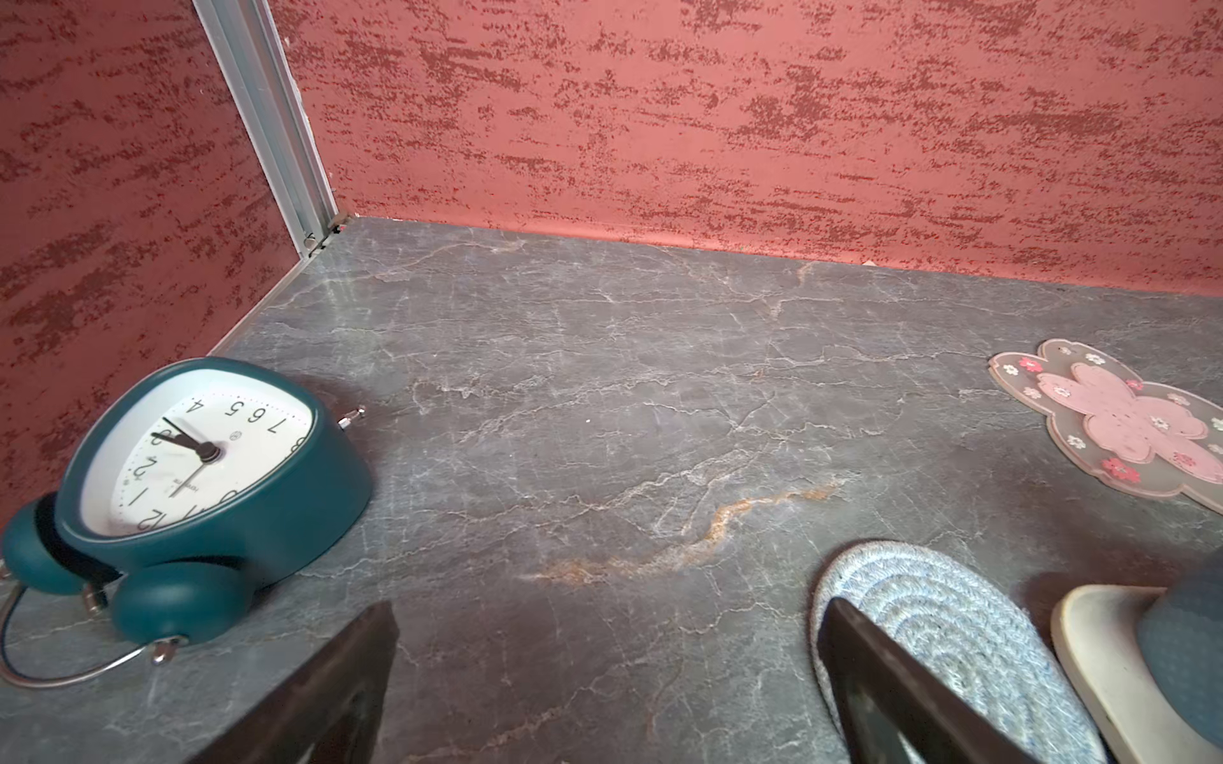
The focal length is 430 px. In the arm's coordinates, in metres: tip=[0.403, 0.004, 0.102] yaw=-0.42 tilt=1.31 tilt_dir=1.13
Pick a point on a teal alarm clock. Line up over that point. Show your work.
Teal alarm clock: at (214, 484)
Spot straight below the gripper: (586, 726)
Error right in the picture ~ -0.144 m
Error up in the picture ~ 0.057 m
Picture right, in the arm's axes = (cos(yaw), sin(yaw)) = (cos(-0.42), sin(-0.42)) = (0.913, -0.408)
Picture up, in the arm's axes = (-sin(yaw), cos(yaw)) = (0.408, 0.913)
Move = error right * picture right + error up * picture up = -0.144 * (0.913, -0.408) + 0.057 * (0.408, 0.913) = (-0.108, 0.111) m
Target = tip + move = (0.403, 0.004) + (-0.108, 0.111) = (0.295, 0.115) m
Length of the move = sqrt((-0.108)**2 + 0.111**2) = 0.155 m
Lined up before moving (within 0.02 m)? 0.155 >= 0.02, so no
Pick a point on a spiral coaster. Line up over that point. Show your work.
Spiral coaster: at (957, 624)
Spot straight below the gripper: (586, 726)
Error right in the picture ~ 0.160 m
Error up in the picture ~ 0.036 m
Picture right, in the arm's axes = (cos(yaw), sin(yaw)) = (cos(-0.42), sin(-0.42)) = (0.913, -0.408)
Picture up, in the arm's axes = (-sin(yaw), cos(yaw)) = (0.408, 0.913)
Move = error right * picture right + error up * picture up = 0.160 * (0.913, -0.408) + 0.036 * (0.408, 0.913) = (0.161, -0.032) m
Target = tip + move = (0.403, 0.004) + (0.161, -0.032) = (0.564, -0.028) m
Length of the move = sqrt(0.161**2 + (-0.032)**2) = 0.164 m
Lined up before moving (within 0.02 m)? 0.164 >= 0.02, so no
